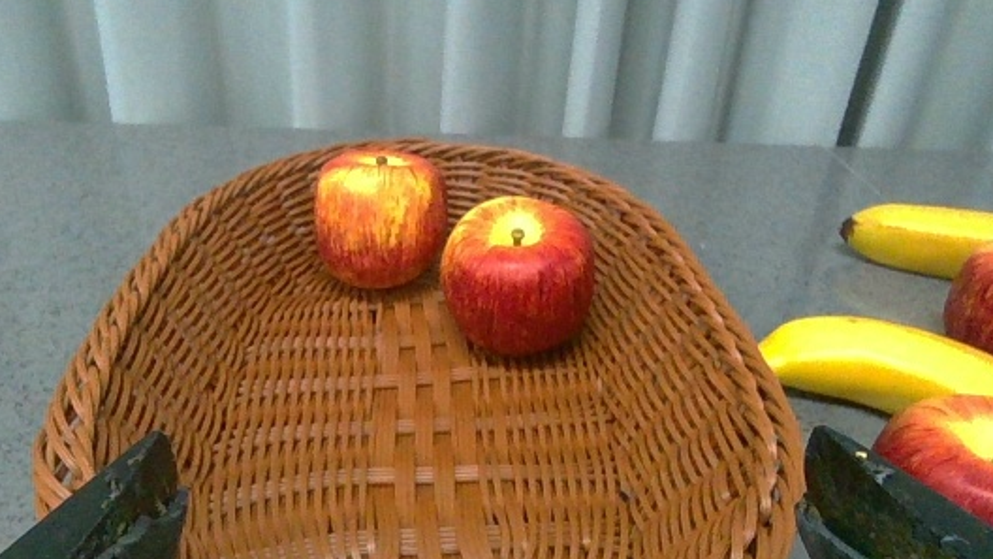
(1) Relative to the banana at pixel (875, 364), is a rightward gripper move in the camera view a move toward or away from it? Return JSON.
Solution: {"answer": "toward"}
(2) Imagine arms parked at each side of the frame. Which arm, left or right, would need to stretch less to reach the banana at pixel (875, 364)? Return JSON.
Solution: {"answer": "right"}
